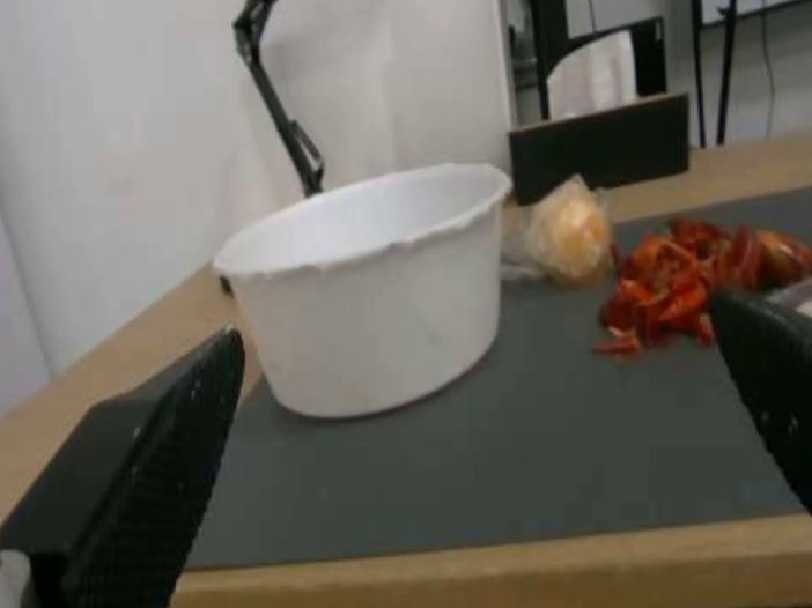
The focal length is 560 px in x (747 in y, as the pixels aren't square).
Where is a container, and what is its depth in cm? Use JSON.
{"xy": [366, 286], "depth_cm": 33.2}
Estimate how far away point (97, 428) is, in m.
0.086
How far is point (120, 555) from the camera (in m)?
0.076
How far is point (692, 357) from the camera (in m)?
0.334
